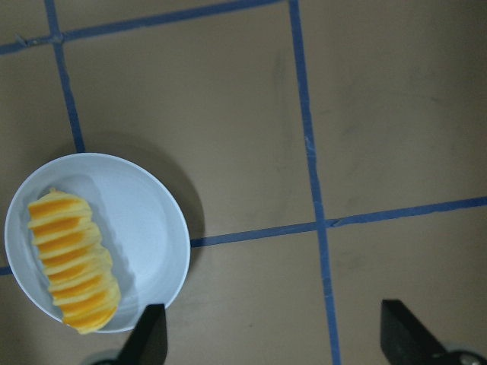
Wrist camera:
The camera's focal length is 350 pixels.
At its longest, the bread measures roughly 0.153 m.
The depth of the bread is 0.359 m.
